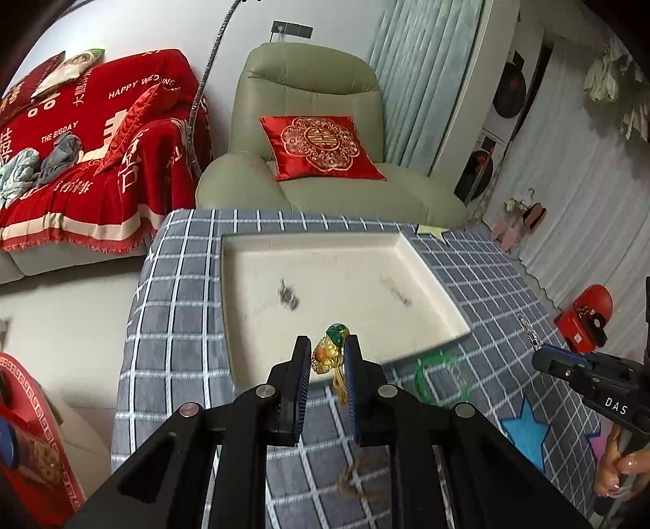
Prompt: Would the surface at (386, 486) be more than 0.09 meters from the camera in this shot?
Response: yes

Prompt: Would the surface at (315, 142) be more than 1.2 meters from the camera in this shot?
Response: no

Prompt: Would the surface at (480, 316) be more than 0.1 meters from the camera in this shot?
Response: yes

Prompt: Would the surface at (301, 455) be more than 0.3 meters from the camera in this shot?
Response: no

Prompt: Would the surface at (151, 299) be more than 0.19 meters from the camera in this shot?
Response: yes

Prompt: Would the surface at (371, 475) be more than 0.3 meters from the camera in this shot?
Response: no

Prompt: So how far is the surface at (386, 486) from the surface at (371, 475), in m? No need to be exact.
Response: I get 0.02 meters.

